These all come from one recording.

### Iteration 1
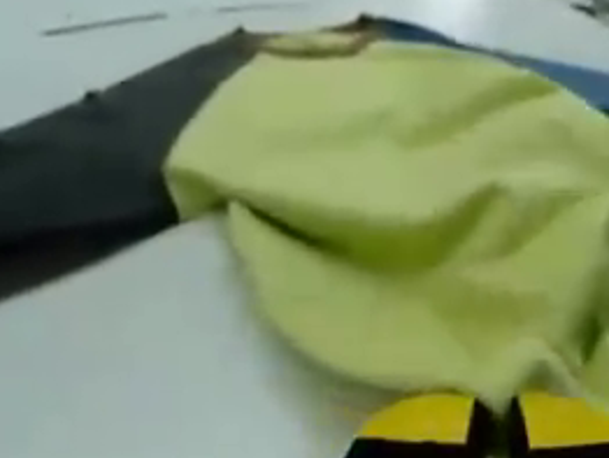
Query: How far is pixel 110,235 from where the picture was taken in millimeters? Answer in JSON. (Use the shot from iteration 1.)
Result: {"estimate_mm": 217}

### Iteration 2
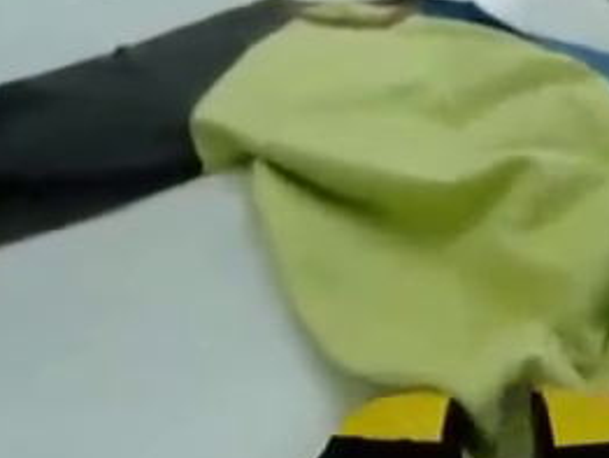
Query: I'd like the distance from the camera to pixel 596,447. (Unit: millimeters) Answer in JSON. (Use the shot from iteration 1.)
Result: {"estimate_mm": 76}

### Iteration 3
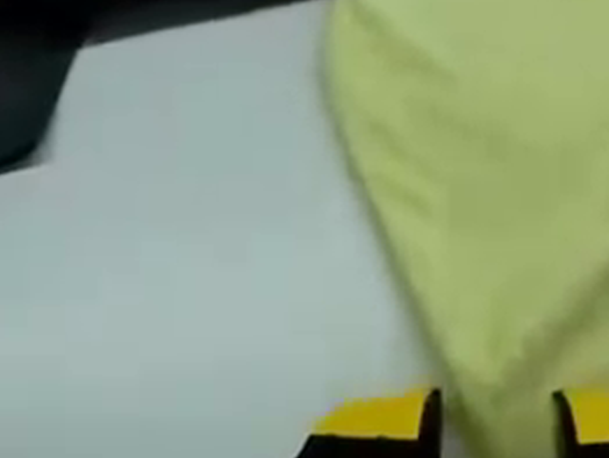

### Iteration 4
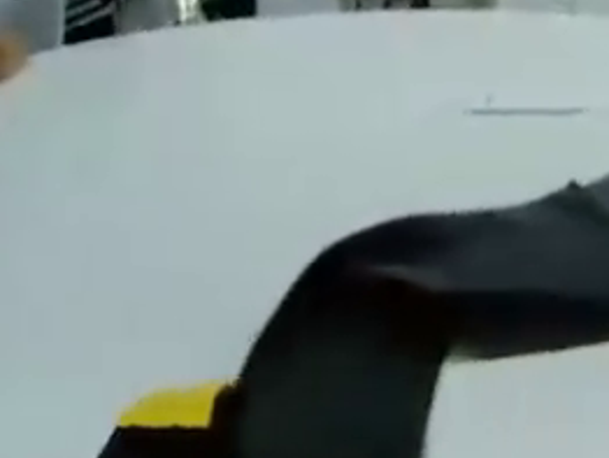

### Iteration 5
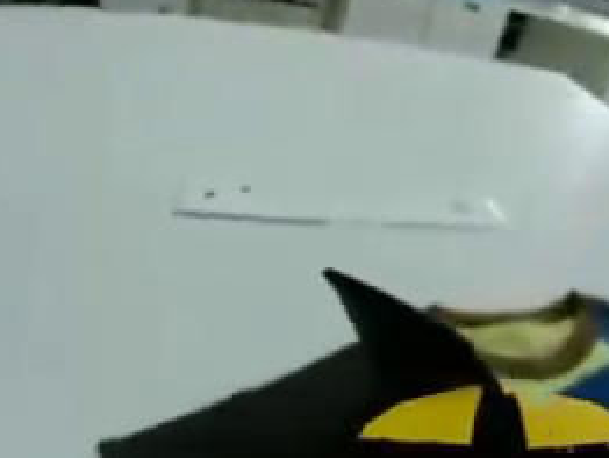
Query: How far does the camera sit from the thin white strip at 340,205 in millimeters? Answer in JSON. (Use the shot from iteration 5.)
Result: {"estimate_mm": 424}
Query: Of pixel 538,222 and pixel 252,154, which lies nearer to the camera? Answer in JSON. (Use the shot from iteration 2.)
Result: {"estimate": "pixel 538,222"}
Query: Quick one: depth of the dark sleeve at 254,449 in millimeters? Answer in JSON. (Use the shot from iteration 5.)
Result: {"estimate_mm": 236}
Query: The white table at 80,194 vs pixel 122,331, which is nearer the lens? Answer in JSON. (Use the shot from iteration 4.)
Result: {"estimate": "pixel 122,331"}
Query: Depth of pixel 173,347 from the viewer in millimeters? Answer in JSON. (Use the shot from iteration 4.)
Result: {"estimate_mm": 272}
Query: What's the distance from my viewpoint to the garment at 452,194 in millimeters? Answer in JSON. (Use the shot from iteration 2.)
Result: {"estimate_mm": 176}
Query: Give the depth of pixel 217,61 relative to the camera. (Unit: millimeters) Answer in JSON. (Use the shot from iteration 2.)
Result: {"estimate_mm": 295}
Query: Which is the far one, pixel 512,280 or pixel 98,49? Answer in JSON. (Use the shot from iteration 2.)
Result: {"estimate": "pixel 98,49"}
